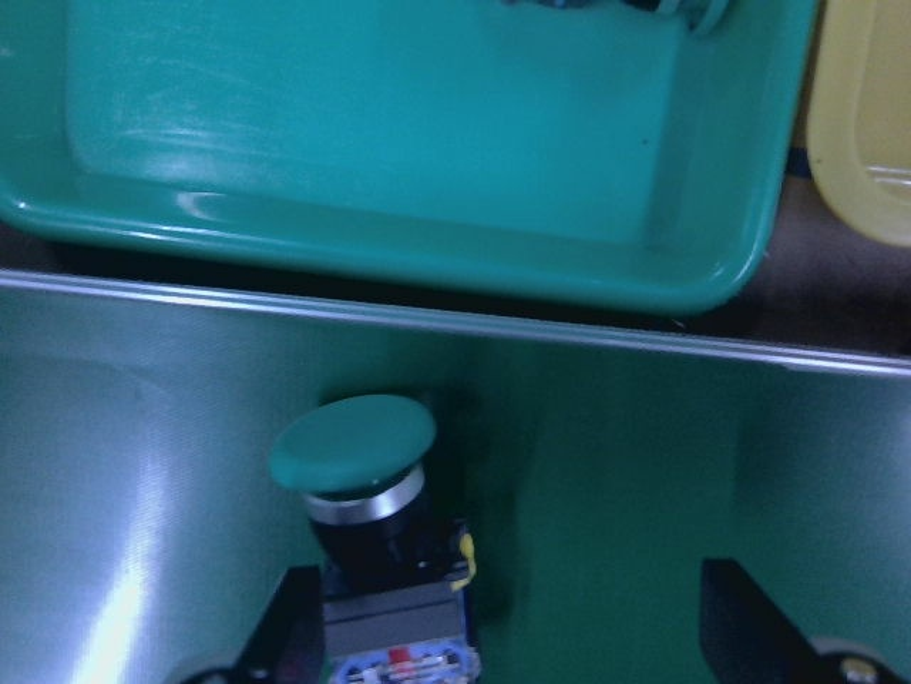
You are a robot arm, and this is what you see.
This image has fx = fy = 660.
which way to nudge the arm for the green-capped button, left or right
left
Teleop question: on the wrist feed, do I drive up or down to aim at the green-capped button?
up
